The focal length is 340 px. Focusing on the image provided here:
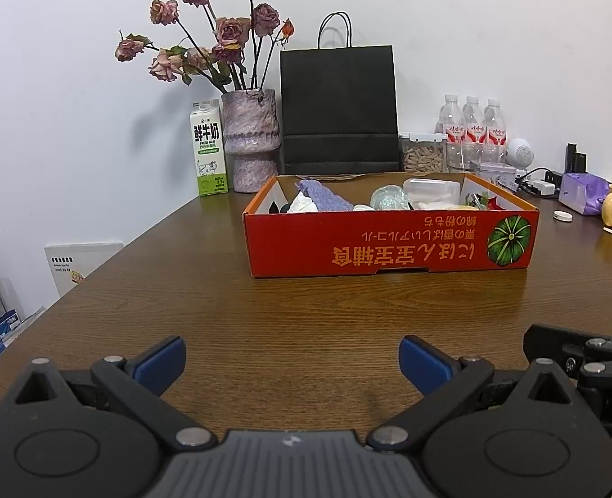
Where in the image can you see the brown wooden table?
[296,314]

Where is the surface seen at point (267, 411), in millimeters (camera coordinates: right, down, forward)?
(-23, 102, 194)

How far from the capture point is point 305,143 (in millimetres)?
729

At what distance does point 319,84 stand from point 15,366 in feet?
2.40

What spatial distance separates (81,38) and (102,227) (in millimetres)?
662

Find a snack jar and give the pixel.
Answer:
(424,154)

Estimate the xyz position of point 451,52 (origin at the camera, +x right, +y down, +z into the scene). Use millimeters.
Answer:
(379, -507, 700)

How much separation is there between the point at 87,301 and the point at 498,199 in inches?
21.45

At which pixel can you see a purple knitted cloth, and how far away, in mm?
[325,197], 423 mm

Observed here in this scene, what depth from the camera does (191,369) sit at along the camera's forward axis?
0.23 metres

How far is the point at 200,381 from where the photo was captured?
0.22 meters

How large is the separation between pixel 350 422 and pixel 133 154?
968 millimetres

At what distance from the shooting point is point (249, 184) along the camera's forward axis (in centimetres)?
77.7

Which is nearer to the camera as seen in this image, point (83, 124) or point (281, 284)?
point (281, 284)

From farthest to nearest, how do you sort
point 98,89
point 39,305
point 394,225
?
point 39,305 → point 98,89 → point 394,225

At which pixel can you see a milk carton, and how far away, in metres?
(208,152), 0.767 metres

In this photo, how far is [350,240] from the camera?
336mm

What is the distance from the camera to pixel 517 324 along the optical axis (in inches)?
9.80

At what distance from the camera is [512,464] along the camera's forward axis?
4.3 centimetres

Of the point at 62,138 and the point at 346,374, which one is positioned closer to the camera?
the point at 346,374

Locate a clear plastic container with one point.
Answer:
(431, 190)

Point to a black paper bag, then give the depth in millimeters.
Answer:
(341, 107), 692 millimeters

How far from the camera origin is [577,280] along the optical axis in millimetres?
303
